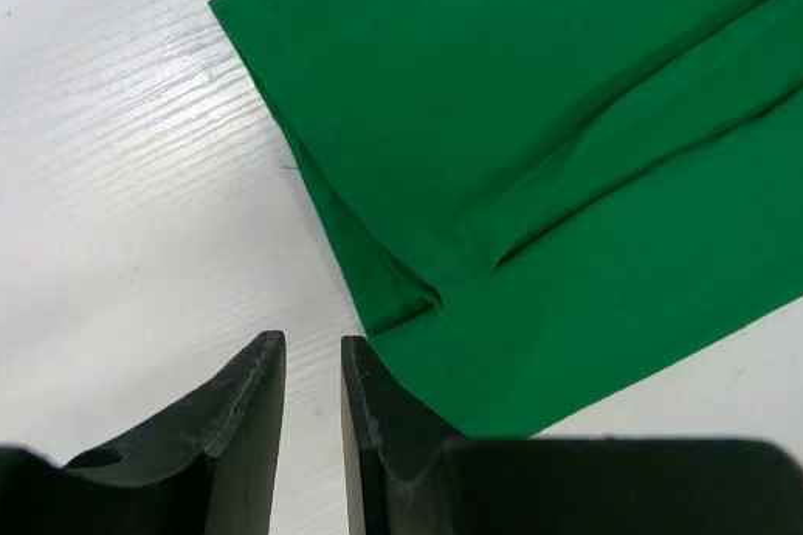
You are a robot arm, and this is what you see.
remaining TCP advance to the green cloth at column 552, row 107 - 0.116 meters
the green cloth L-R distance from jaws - Right 0.089 meters
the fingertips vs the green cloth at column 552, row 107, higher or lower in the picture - Lower
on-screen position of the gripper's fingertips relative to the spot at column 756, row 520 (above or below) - Above
